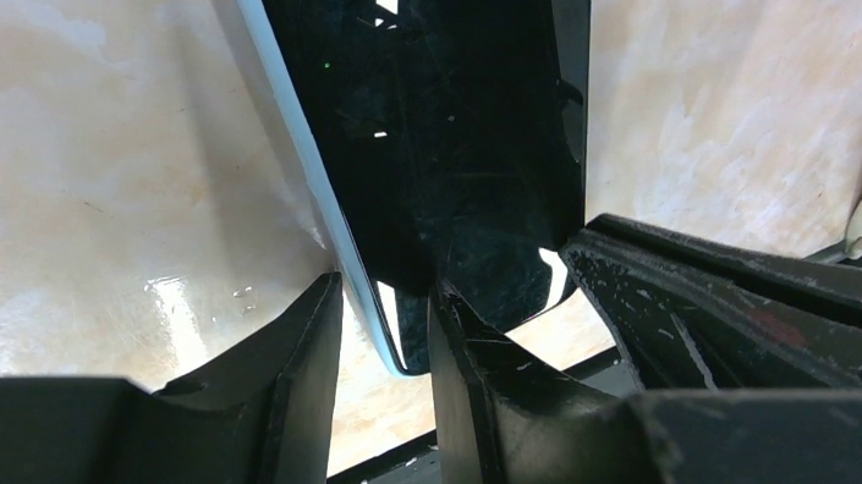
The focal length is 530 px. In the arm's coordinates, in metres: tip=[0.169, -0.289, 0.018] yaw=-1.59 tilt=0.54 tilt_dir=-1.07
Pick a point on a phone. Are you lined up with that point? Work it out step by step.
Phone: pixel (416, 23)
Where the gripper would land: (380, 291)
Error right in the image ≈ 0.007 m
Error up in the image ≈ 0.072 m
Image right, in the arm's axes = (cos(yaw), sin(yaw)) = (cos(-1.59), sin(-1.59)) = (-0.019, -1.000)
Image up, in the arm's axes = (-sin(yaw), cos(yaw)) = (1.000, -0.019)
Move = error right × image right + error up × image up = 0.007 × (-0.019, -1.000) + 0.072 × (1.000, -0.019) = (0.072, -0.008) m
New position = tip + move = (0.169, -0.289) + (0.072, -0.008) = (0.241, -0.297) m
Length of the move = √(0.072² + (-0.008)²) = 0.072 m
Lined up (within 0.02 m)? 0.072 ≥ 0.02, so no
